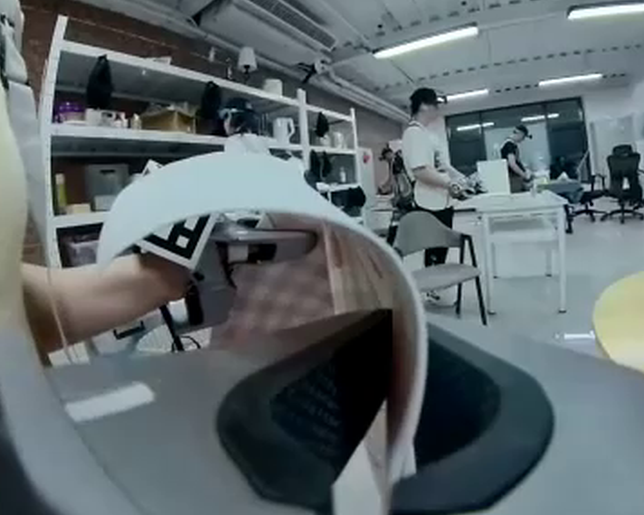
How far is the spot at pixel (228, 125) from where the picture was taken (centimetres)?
123 centimeters
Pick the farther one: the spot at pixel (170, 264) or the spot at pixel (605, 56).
The spot at pixel (605, 56)
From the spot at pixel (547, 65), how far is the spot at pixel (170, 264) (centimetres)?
532 centimeters
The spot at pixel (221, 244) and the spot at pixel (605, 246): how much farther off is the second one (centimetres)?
172 centimeters
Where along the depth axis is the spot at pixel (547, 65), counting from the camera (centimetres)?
268 centimeters
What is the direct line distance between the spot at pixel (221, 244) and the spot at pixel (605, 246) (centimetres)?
350 centimeters
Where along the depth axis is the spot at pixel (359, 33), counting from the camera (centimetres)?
237 centimeters
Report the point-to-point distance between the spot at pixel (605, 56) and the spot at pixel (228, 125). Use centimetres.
554 centimeters
